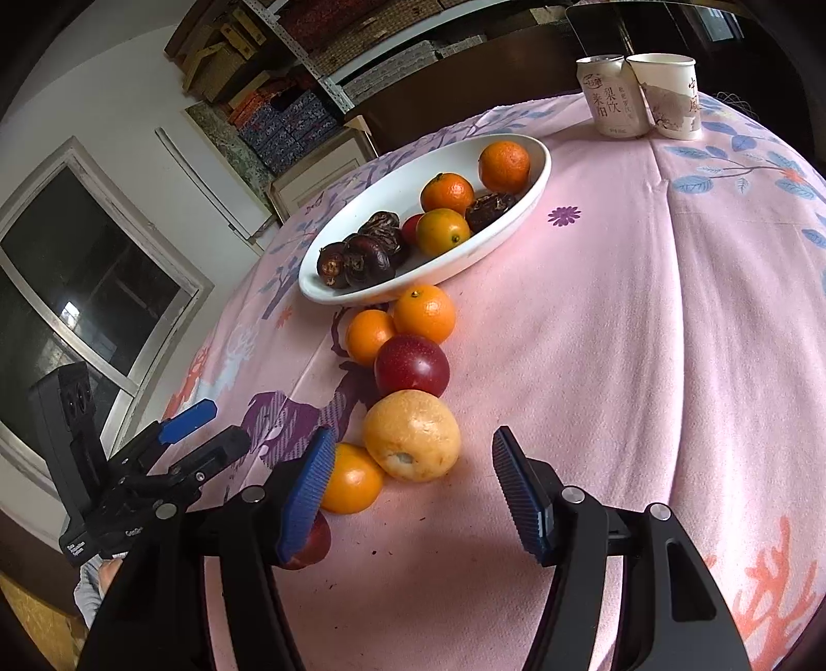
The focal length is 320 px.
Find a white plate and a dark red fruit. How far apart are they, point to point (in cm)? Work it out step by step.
White plate: pixel (397, 192), depth ≈ 35.4 cm
Dark red fruit: pixel (408, 362), depth ≈ 15.1 cm
Gap in the image plane ≈ 20.1 cm
Depth gap = 35.4 − 15.1 = 20.3 cm
Total distance = √(gap in the image plane² + depth gap²) = √(20.1² + 20.3²) = 28.6 cm
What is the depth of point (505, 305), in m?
0.182
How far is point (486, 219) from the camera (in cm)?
19.4
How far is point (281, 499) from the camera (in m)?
0.075
